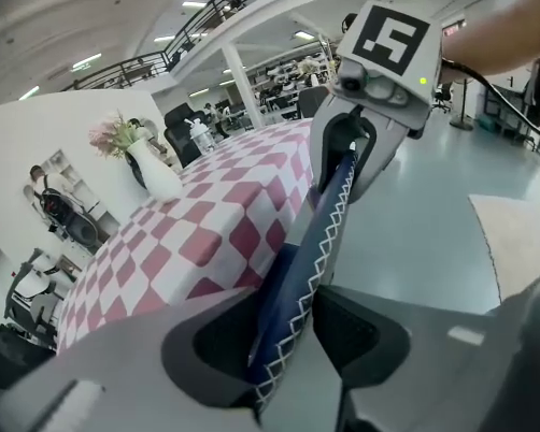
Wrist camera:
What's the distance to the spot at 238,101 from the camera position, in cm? 482.1 cm.
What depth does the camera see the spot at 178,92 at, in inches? 161.6 in.
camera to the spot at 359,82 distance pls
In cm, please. 10.9 cm.
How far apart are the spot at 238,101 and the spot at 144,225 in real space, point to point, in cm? 594.8 cm.
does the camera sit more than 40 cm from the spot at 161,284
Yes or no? No.
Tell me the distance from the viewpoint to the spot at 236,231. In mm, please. 307 mm.
